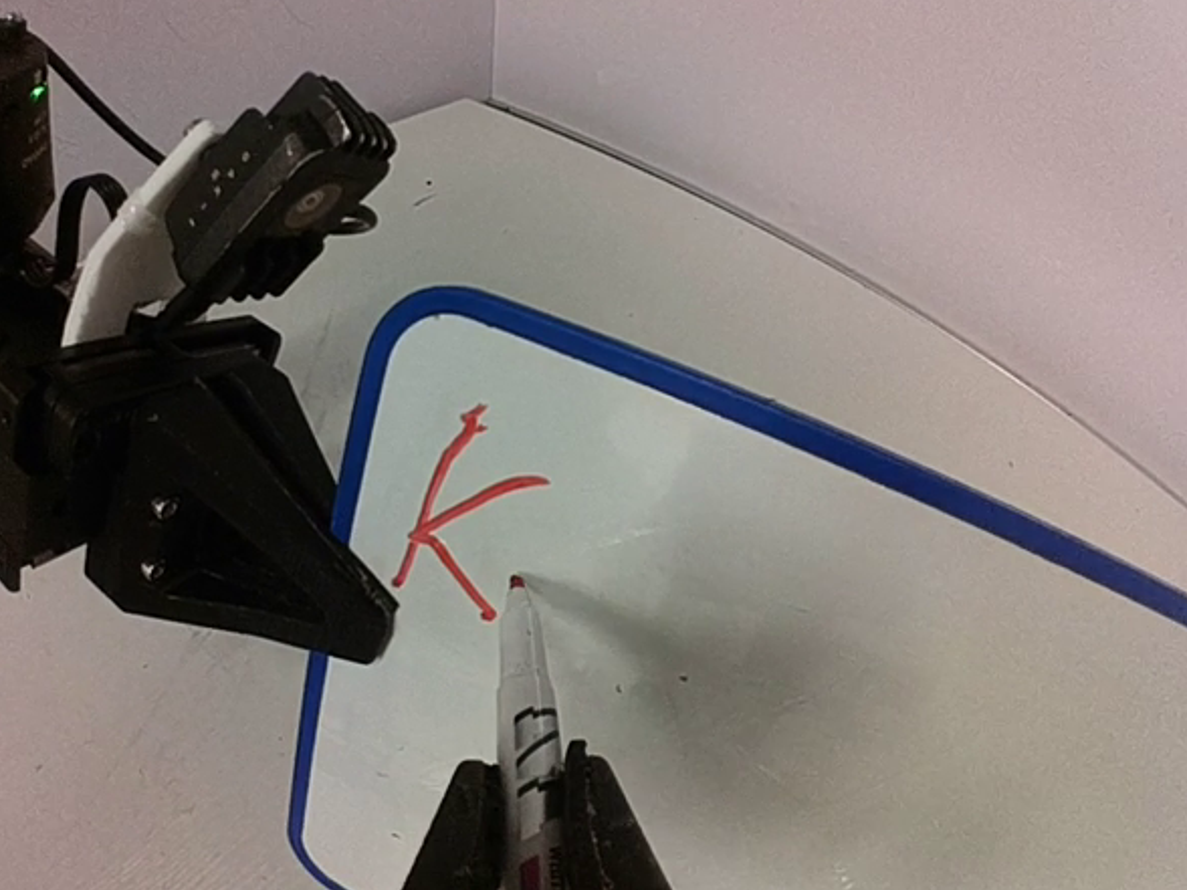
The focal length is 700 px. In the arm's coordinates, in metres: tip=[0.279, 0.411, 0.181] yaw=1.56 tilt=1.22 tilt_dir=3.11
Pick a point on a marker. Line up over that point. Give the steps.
Marker: at (531, 751)
Where the gripper would land: (544, 788)
Gap right in the picture ≈ -0.002 m
Gap up in the picture ≈ 0.005 m
Picture right, in the arm's axes = (cos(yaw), sin(yaw)) = (cos(1.56), sin(1.56)) = (0.011, 1.000)
Picture up, in the arm's axes = (-sin(yaw), cos(yaw)) = (-1.000, 0.011)
Move = gap right × picture right + gap up × picture up = -0.002 × (0.011, 1.000) + 0.005 × (-1.000, 0.011) = (-0.005, -0.002) m
Goal = tip + move = (0.279, 0.411) + (-0.005, -0.002) = (0.274, 0.409) m
Distance to move = √((-0.005)² + (-0.002)²) = 0.005 m
Lined up already (within 0.02 m)? 0.005 < 0.02, so yes
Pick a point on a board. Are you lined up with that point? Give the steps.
Board: at (873, 695)
Where the gripper would land: (544, 788)
Gap right in the picture ≈ 0.069 m
Gap up in the picture ≈ 0.020 m
Picture right, in the arm's axes = (cos(yaw), sin(yaw)) = (cos(1.56), sin(1.56)) = (0.011, 1.000)
Picture up, in the arm's axes = (-sin(yaw), cos(yaw)) = (-1.000, 0.011)
Move = gap right × picture right + gap up × picture up = 0.069 × (0.011, 1.000) + 0.020 × (-1.000, 0.011) = (-0.019, 0.069) m
Goal = tip + move = (0.279, 0.411) + (-0.019, 0.069) = (0.260, 0.480) m
Distance to move = √((-0.019)² + 0.069²) = 0.072 m
Lined up (within 0.02 m)? 0.072 ≥ 0.02, so no
